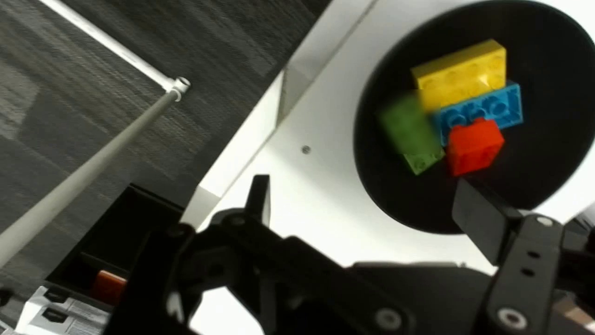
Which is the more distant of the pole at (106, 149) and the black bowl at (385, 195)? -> It's the pole.
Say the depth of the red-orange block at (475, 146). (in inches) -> I'd estimate 10 inches.
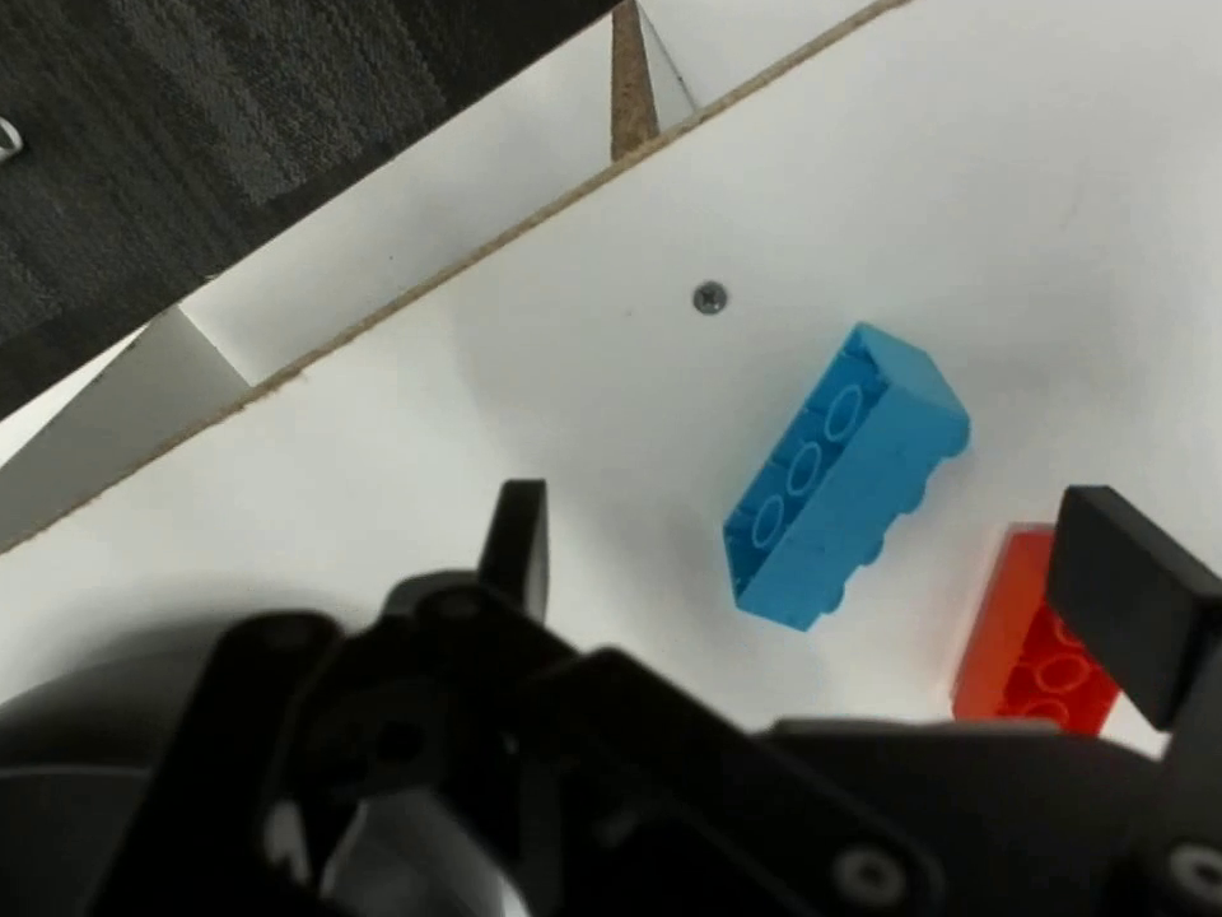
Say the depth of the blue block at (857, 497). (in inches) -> I'd estimate 8 inches.
